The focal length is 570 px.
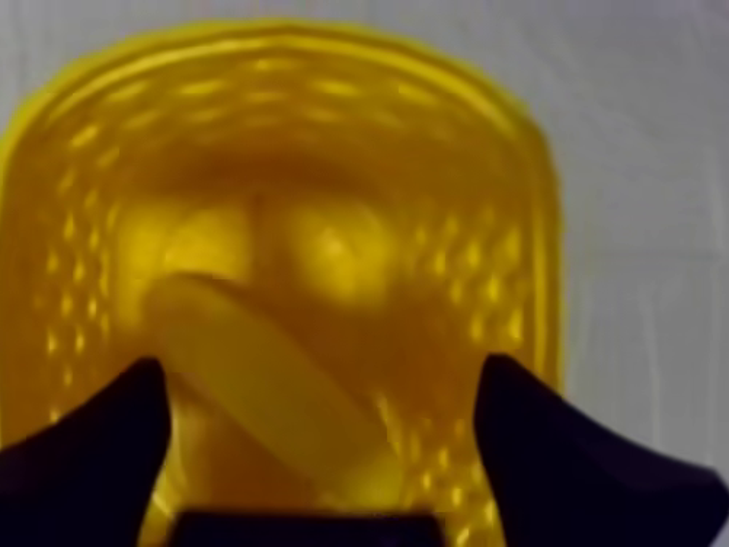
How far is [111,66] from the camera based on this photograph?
0.521ft

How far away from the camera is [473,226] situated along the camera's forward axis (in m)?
0.215

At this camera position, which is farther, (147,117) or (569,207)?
(569,207)

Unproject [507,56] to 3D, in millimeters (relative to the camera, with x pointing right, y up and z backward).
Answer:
(81, 123, -297)

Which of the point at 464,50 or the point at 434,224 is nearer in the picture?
the point at 434,224

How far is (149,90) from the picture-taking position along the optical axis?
0.174m

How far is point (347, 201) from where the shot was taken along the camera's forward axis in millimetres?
242

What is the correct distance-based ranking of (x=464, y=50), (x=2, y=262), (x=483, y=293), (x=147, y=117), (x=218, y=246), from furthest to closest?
1. (x=464, y=50)
2. (x=218, y=246)
3. (x=483, y=293)
4. (x=147, y=117)
5. (x=2, y=262)

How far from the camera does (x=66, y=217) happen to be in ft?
0.574

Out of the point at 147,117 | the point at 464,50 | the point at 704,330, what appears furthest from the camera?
the point at 704,330

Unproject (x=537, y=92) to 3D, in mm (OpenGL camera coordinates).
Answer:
(99, 103, -300)

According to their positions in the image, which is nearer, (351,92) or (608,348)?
(351,92)

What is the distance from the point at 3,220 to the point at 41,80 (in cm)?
14.4

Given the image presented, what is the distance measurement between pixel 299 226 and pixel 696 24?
335 mm

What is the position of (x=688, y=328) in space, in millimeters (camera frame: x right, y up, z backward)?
(205, -34, -314)

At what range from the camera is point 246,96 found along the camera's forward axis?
0.200 meters

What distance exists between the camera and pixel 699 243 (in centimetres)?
32.0

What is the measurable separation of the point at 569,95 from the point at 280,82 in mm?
188

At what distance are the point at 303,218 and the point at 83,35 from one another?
15.2 cm

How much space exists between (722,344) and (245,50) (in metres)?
0.337

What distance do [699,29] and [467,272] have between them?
300mm

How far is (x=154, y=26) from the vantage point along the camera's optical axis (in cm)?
25.4

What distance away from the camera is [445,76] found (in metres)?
0.185
